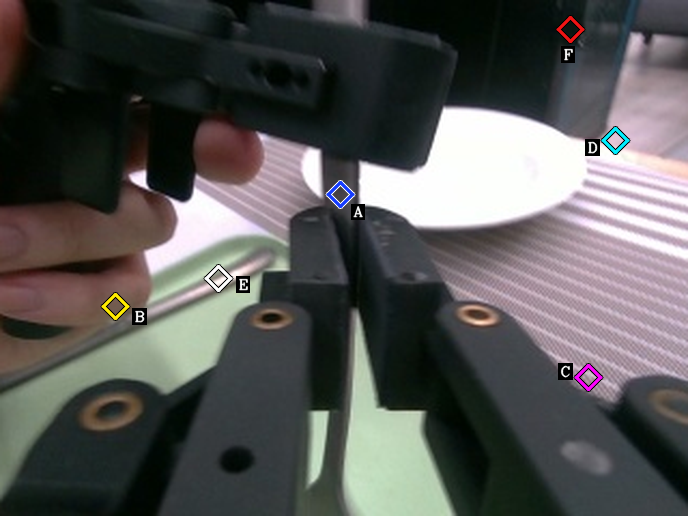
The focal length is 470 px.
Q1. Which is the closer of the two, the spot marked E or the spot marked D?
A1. the spot marked E

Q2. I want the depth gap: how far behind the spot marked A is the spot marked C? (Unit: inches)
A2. 5.4 in

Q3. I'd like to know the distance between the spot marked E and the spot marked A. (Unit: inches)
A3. 8.8 in

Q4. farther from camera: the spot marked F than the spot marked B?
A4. yep

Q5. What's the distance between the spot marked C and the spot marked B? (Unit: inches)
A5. 8.6 in

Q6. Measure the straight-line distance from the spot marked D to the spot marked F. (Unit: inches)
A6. 37.8 in

